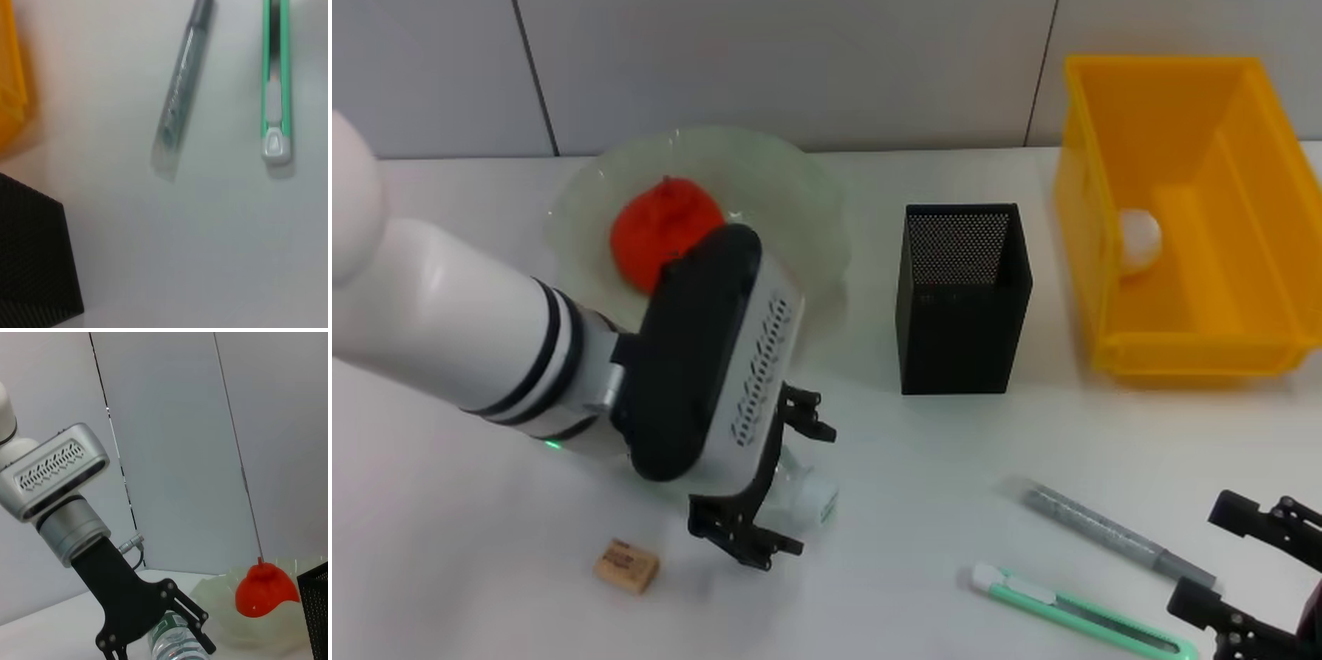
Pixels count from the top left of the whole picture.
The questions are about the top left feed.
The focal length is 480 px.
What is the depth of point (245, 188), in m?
0.288
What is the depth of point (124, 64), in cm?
37.9
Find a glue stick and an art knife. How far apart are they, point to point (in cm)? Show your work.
Glue stick: pixel (182, 84), depth ≈ 33.9 cm
Art knife: pixel (275, 80), depth ≈ 31.2 cm
Gap across the image ≈ 5.9 cm
Depth gap = 33.9 - 31.2 = 2.7 cm
Straight-line distance = √(gap across the image² + depth gap²) = √(5.9² + 2.7²) = 6.5 cm
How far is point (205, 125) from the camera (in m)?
0.321
